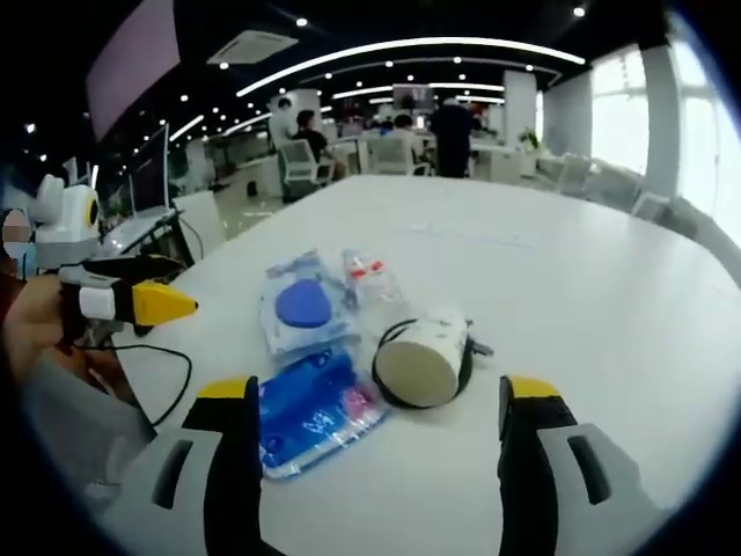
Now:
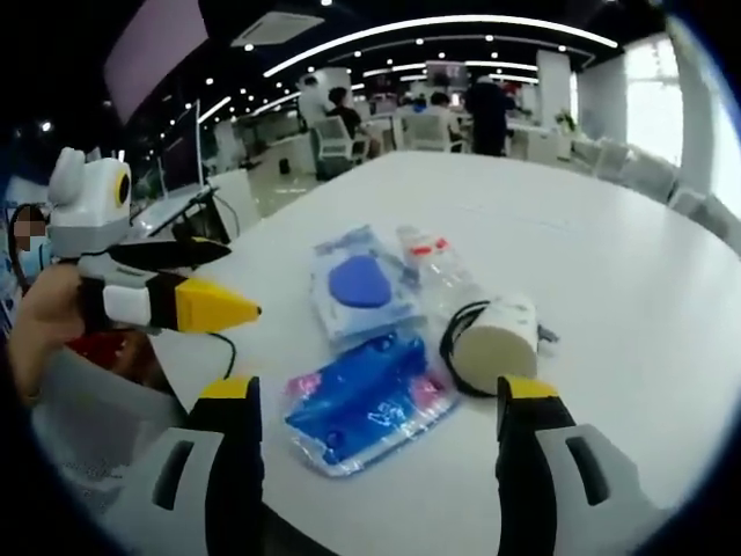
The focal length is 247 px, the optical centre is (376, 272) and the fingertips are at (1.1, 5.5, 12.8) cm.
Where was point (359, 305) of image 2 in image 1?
[301, 325]
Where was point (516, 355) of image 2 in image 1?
[432, 368]
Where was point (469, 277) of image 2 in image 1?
[401, 296]
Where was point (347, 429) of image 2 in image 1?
[287, 435]
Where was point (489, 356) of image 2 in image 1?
[404, 370]
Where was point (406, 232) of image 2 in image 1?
[350, 255]
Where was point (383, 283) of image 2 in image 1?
[325, 304]
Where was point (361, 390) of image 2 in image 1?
[297, 401]
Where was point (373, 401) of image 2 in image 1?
[308, 411]
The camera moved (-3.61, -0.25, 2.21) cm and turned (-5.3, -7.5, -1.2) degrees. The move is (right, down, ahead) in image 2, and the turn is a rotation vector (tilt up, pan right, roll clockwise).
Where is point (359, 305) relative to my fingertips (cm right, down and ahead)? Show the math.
In image 1: (301, 325)
Lens distortion: too large to triangulate
Depth by eye ≈ 29.0 cm
Right of the camera = (x - centre x) × depth / focal length = (359 - 376) × 29.0 / 247 = -2.0 cm
Down from the camera = (y - centre y) × depth / focal length = (305 - 272) × 29.0 / 247 = 3.9 cm
Offset = (right, down, depth) - fingertips = (-2.0, 3.9, 29.0) - (1.1, 5.5, 12.8) = (-3.1, -1.6, 16.2) cm
Between the fingers? no
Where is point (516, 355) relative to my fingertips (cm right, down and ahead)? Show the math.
In image 1: (432, 368)
Lens distortion: too large to triangulate
Depth by eye ≈ 14.8 cm
Right of the camera ≈ 10.0 cm
Down from the camera ≈ 5.9 cm
Offset = (right, down, depth) - fingertips = (10.0, 5.9, 14.8) - (1.1, 5.5, 12.8) = (8.9, 0.4, 2.0) cm
Between the fingers? no
